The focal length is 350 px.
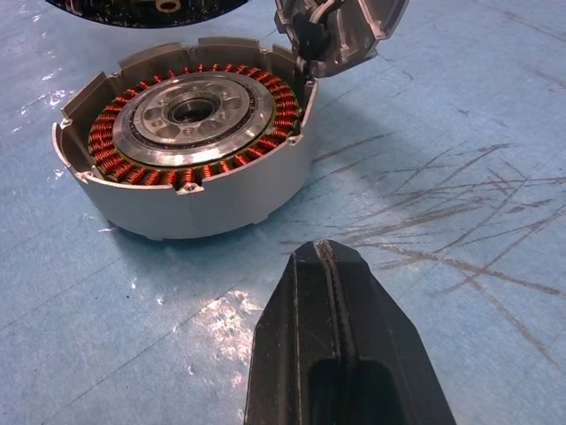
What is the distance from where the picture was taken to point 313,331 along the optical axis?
64 mm

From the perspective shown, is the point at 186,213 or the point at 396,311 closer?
the point at 396,311

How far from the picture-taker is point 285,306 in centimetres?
7.2

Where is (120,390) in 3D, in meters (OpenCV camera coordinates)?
(-0.046, 0.050, 0.099)

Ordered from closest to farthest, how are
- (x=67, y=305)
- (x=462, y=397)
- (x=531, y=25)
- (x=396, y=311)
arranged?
(x=396, y=311)
(x=462, y=397)
(x=67, y=305)
(x=531, y=25)

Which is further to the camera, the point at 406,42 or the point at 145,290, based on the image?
the point at 406,42

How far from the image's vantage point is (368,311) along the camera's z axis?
0.068 meters

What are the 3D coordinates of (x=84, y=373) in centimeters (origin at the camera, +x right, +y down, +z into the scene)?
(-5.8, 4.7, 10.2)

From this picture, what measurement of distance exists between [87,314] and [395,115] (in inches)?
5.91

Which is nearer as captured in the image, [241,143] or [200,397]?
[200,397]

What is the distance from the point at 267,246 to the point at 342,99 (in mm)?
92

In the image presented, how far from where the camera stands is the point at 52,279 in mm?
123

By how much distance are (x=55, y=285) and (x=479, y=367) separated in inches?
5.41

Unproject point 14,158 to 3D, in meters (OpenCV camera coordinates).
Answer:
(-0.130, -0.027, 0.168)

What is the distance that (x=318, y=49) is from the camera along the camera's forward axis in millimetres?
123

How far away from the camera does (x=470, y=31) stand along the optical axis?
0.204 m

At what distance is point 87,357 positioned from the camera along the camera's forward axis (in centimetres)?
10.5

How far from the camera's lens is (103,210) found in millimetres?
118

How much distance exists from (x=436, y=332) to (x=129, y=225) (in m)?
0.101

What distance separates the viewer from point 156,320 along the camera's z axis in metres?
0.111

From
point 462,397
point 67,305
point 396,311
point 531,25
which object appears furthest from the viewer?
point 531,25

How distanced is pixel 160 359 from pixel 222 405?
0.92 inches
